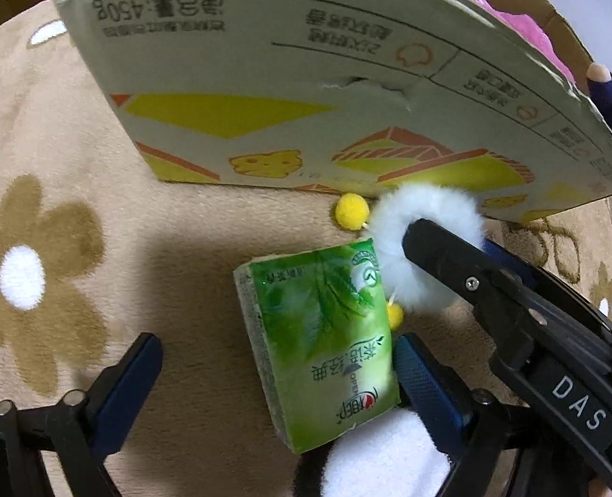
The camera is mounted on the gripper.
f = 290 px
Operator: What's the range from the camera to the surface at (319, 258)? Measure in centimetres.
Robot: 9.9
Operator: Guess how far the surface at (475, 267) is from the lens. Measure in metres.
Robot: 0.089
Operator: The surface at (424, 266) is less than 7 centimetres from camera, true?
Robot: nope
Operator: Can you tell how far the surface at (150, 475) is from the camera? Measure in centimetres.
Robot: 9.4
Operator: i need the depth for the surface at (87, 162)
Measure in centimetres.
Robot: 11.3
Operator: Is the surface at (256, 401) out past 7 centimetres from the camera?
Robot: yep
